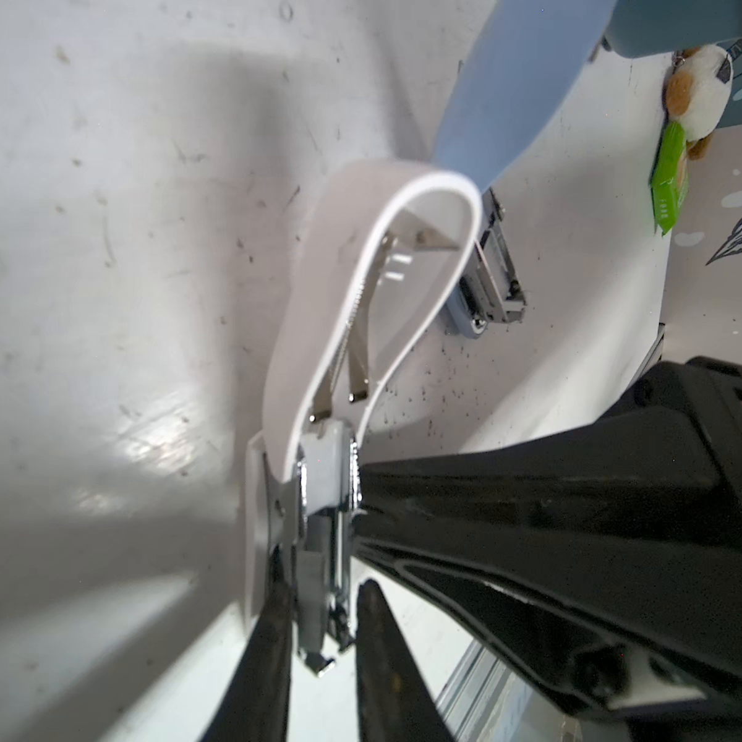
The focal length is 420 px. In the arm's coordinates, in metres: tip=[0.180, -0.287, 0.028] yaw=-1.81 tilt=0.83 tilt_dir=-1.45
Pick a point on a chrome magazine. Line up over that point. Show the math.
Chrome magazine: at (320, 564)
Going straight down, the gripper lands at: (314, 599)
Gap right in the picture ≈ 0.003 m
Gap up in the picture ≈ 0.007 m
Picture right, in the arm's axes = (cos(yaw), sin(yaw)) = (cos(-1.81), sin(-1.81)) = (-0.237, -0.972)
Picture up, in the arm's axes = (-sin(yaw), cos(yaw)) = (0.972, -0.237)
Move = gap right · picture right + gap up · picture up = 0.003 · (-0.237, -0.972) + 0.007 · (0.972, -0.237) = (0.006, -0.005) m
Goal = tip + move = (0.180, -0.287) + (0.006, -0.005) = (0.186, -0.292) m
Length of the move = √(0.006² + (-0.005)²) = 0.008 m
Lined up before the move (within 0.02 m)? 0.008 < 0.02, so yes
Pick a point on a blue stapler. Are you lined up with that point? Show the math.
Blue stapler: at (496, 128)
Going straight down, the gripper lands at: (314, 599)
Gap right in the picture ≈ 0.027 m
Gap up in the picture ≈ 0.094 m
Picture right, in the arm's axes = (cos(yaw), sin(yaw)) = (cos(-1.81), sin(-1.81)) = (-0.237, -0.972)
Picture up, in the arm's axes = (-sin(yaw), cos(yaw)) = (0.972, -0.237)
Move = gap right · picture right + gap up · picture up = 0.027 · (-0.237, -0.972) + 0.094 · (0.972, -0.237) = (0.085, -0.049) m
Goal = tip + move = (0.180, -0.287) + (0.085, -0.049) = (0.265, -0.336) m
Length of the move = √(0.085² + (-0.049)²) = 0.098 m
Lined up (within 0.02 m)? 0.098 ≥ 0.02, so no
